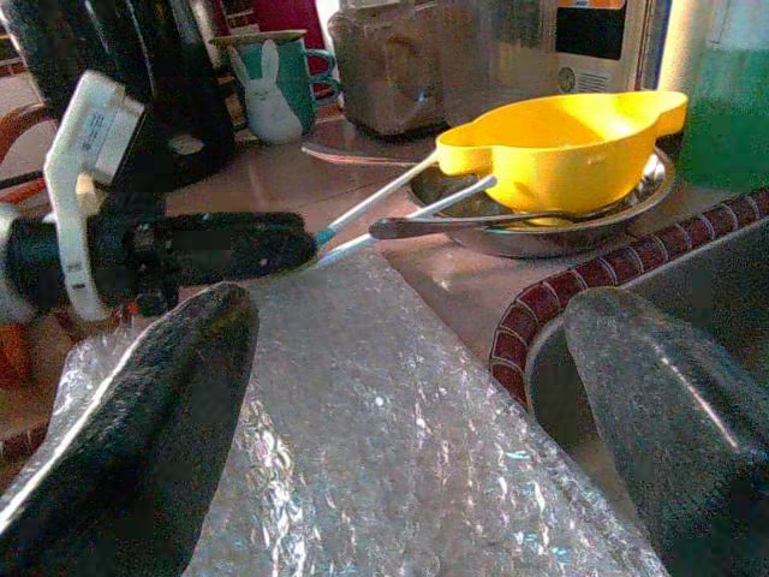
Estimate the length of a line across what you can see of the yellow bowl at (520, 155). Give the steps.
Real size ≈ 11.7 cm
Edge pixels: (439, 159), (653, 150)
Size in pixels = sqrt((653 - 439)^2 + (159 - 150)^2) = 214 px
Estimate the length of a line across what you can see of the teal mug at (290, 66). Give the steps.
Real size ≈ 9.8 cm
Edge pixels: (258, 34), (327, 104)
Size in pixels = sqrt((327 - 258)^2 + (104 - 34)^2) = 98 px
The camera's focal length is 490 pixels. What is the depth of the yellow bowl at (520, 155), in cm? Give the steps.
Depth = focal length * real size / size in pixels = 490 * 11.7 / 214 = 26.8 cm
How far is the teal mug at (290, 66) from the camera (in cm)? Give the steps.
Depth = focal length * real size / size in pixels = 490 * 9.8 / 98 = 49.0 cm
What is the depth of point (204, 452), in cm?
7.2
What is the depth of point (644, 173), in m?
0.290
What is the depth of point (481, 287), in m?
0.262
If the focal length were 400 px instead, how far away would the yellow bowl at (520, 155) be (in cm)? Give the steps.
Depth = focal length * real size / size in pixels = 400 * 11.7 / 214 = 21.9 cm
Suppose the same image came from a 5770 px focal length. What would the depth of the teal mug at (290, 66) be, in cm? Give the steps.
Depth = focal length * real size / size in pixels = 5770 * 9.8 / 98 = 577.0 cm
